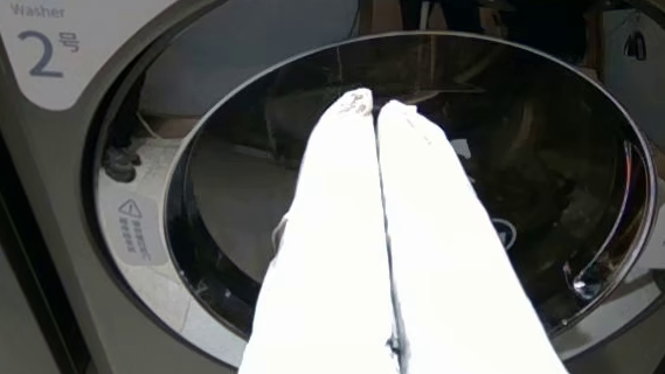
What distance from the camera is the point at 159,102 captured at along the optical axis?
0.562 metres

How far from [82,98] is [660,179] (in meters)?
0.453

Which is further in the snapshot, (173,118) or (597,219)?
(597,219)

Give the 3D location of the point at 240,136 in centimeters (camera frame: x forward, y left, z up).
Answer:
(59.8, 7.2, 4.0)

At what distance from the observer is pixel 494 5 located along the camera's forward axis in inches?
19.69

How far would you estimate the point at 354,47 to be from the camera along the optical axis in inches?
20.86

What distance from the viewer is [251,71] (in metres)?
0.543

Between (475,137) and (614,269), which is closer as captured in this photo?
(475,137)

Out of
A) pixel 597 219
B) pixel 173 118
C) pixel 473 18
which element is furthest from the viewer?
pixel 597 219

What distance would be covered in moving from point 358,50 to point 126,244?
28.5 cm

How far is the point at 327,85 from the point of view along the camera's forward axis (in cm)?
56.0

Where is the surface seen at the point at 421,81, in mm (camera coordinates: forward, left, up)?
(561, -64, 77)

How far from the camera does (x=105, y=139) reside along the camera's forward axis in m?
0.591

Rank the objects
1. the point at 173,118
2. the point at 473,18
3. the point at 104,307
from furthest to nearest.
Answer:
the point at 104,307
the point at 173,118
the point at 473,18

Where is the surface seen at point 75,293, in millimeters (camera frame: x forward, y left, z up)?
(775, 261, -108)

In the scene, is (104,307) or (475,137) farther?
(104,307)

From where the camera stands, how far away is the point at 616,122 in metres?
0.584

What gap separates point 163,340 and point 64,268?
0.411 feet

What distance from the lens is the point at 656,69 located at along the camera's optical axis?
0.542 meters

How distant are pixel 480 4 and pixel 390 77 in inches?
3.42

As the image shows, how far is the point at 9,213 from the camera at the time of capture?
74.8 cm

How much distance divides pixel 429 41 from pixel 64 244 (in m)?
0.394

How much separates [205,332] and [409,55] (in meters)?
0.371
